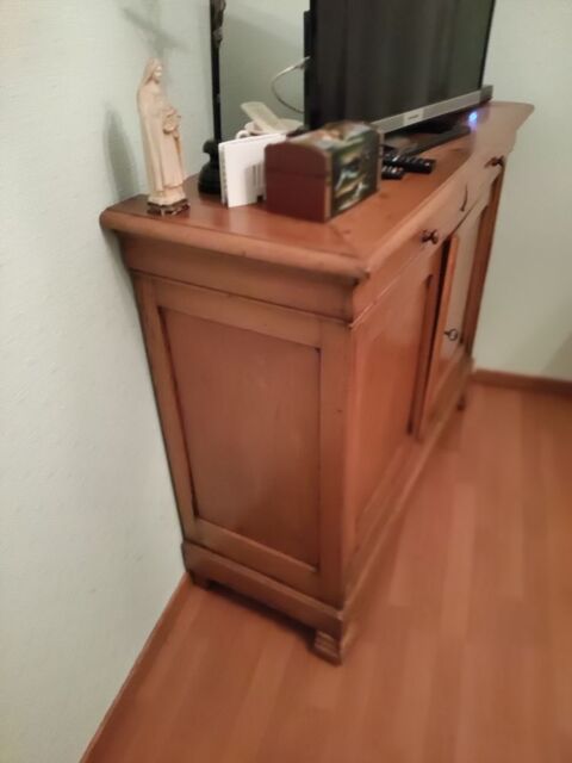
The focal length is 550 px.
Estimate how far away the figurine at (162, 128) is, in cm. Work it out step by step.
Edge pixels: (153, 59), (170, 214)
Real size ≈ 24.5 cm
Size in pixels = √((170 - 153)² + (214 - 59)²) = 156 px
Distance = focal length × real size / size in pixels = 550 × 24.5 / 156 = 86.4 cm
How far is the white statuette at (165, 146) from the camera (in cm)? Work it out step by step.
Edge pixels: (154, 59), (169, 214)
Real size ≈ 24.5 cm
Size in pixels = √((169 - 154)² + (214 - 59)²) = 156 px
Distance = focal length × real size / size in pixels = 550 × 24.5 / 156 = 86.4 cm
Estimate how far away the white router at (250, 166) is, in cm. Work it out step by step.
Edge pixels: (250, 136), (250, 205)
Real size ≈ 11.7 cm
Size in pixels = 205 - 136 = 69 px
Distance = focal length × real size / size in pixels = 550 × 11.7 / 69 = 93.3 cm
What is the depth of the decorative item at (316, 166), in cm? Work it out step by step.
Edge pixels: (264, 172), (380, 172)
Real size ≈ 19.3 cm
Size in pixels = 380 - 264 = 116 px
Distance = focal length × real size / size in pixels = 550 × 19.3 / 116 = 91.5 cm
